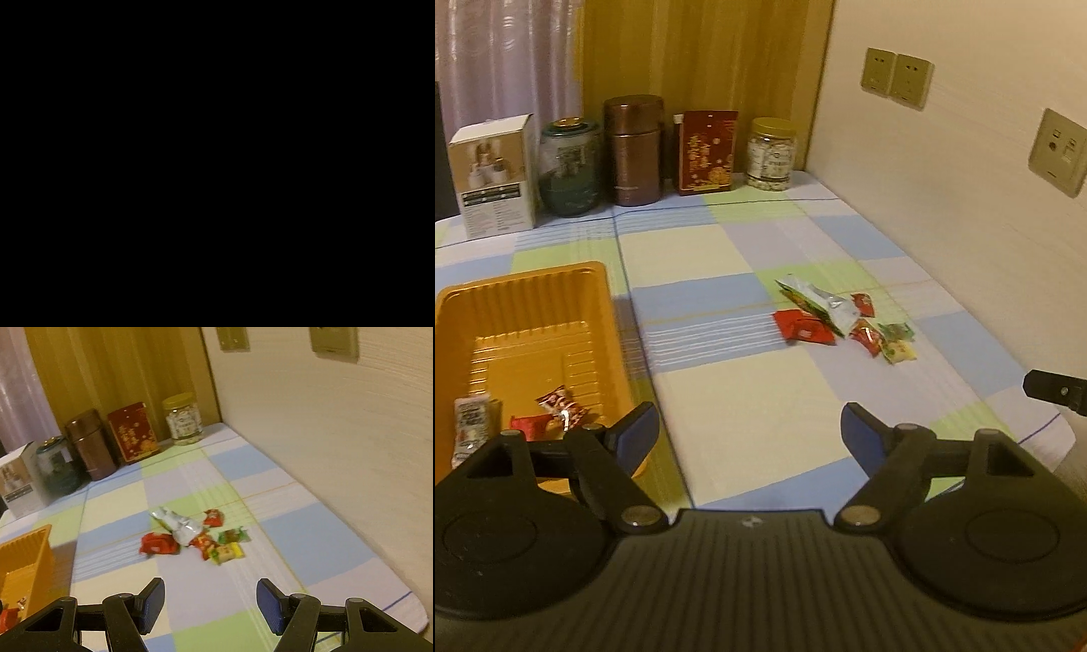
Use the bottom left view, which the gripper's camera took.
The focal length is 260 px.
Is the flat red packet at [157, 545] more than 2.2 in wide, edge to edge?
No.

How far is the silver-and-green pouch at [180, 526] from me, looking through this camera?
That's 17 in.

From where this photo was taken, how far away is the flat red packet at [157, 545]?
The flat red packet at [157, 545] sits about 16 in away.

